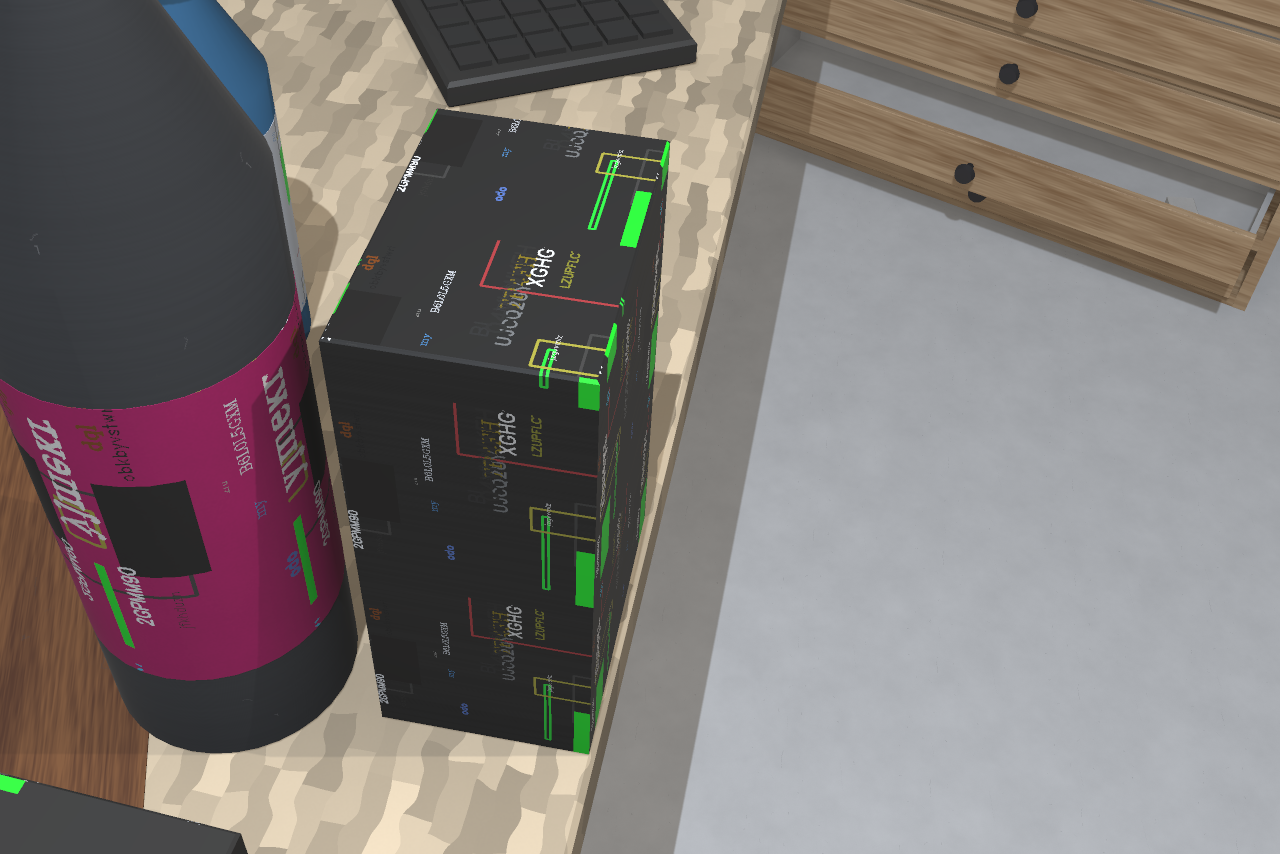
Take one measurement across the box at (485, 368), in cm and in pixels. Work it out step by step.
Physical size ≈ 18.6 cm
Opposite edges: (461, 730), (503, 117)
Apparent size = √((503 − 461)² + (730 − 117)²) = 614 px
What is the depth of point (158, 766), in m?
0.422
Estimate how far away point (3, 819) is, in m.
0.303
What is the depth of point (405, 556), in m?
0.375
